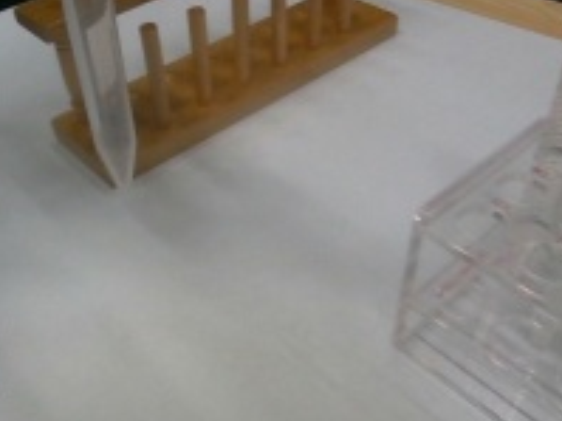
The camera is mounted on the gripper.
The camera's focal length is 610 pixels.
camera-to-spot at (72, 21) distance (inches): 8
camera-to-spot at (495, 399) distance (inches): 9
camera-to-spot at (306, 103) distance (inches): 15
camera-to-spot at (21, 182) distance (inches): 13
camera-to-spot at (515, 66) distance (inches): 16
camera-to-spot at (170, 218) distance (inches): 12
